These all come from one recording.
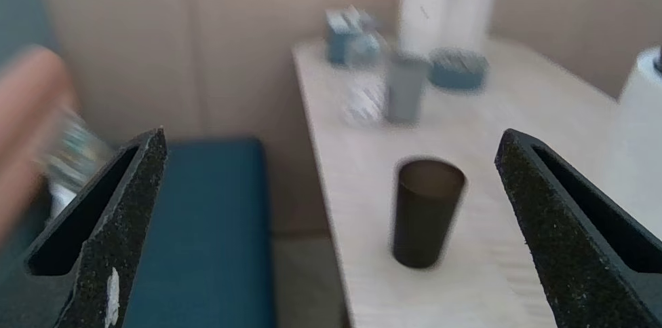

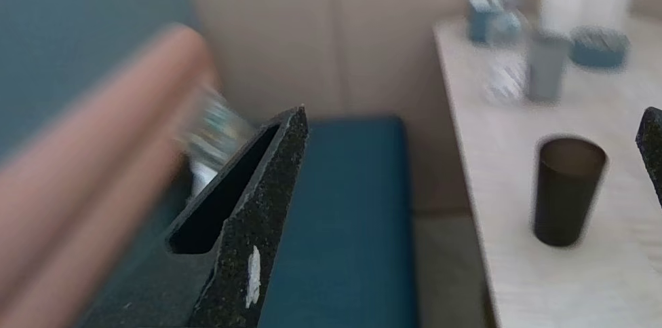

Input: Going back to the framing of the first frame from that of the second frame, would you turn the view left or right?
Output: right
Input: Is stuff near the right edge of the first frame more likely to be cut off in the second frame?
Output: yes
